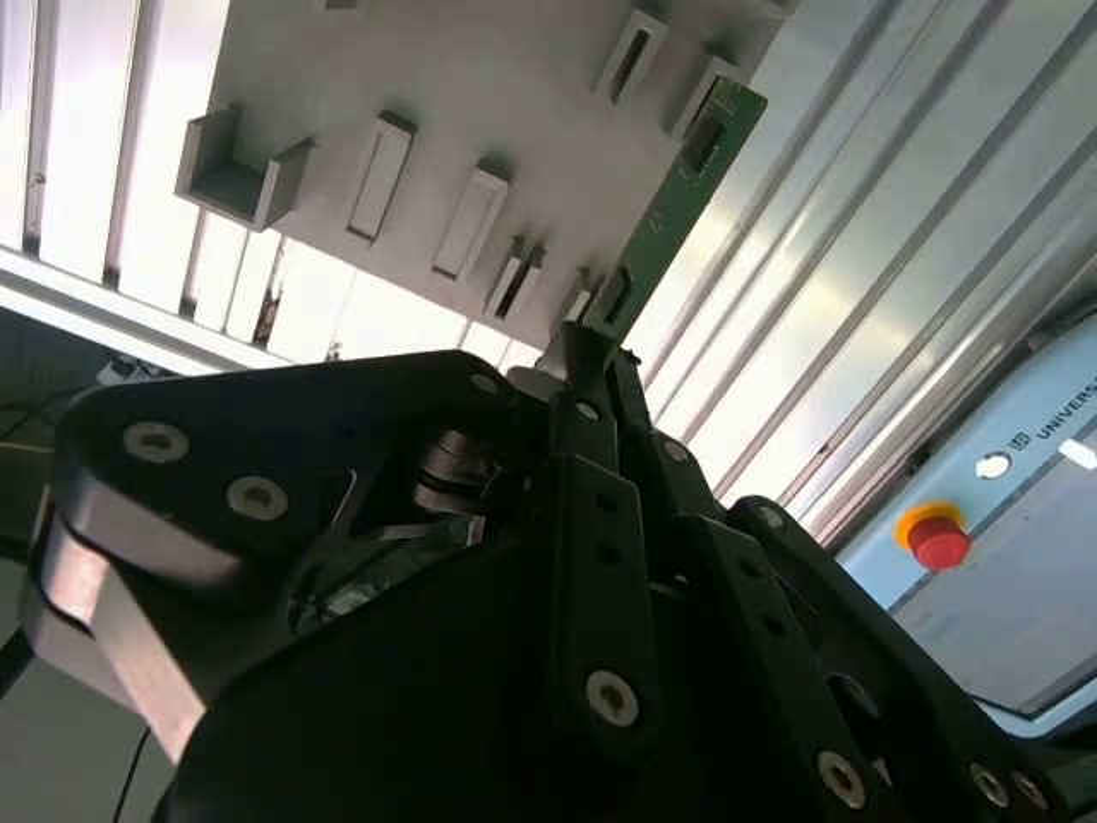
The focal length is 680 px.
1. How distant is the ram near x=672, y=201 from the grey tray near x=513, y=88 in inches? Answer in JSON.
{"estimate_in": 6.4}
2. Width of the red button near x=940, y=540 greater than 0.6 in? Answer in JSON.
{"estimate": true}
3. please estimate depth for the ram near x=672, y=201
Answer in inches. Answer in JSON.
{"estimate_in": 6.3}
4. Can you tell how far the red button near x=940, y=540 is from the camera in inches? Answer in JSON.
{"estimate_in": 14.2}
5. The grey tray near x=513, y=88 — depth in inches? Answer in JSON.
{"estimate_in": 11.4}
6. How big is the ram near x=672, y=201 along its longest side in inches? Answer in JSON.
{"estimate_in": 2.5}
